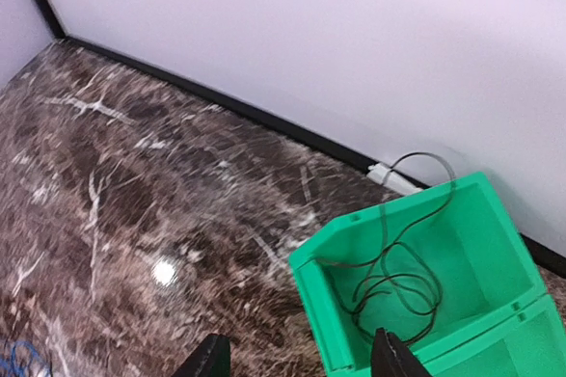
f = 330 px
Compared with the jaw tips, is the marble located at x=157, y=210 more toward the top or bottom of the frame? Top
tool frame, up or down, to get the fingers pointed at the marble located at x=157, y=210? Down
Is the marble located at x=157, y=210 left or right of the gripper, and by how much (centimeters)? 15.7 centimetres left
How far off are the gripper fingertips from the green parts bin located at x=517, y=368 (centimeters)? Around 27.1 centimetres
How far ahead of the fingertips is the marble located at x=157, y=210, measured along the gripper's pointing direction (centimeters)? Around 23.0 centimetres
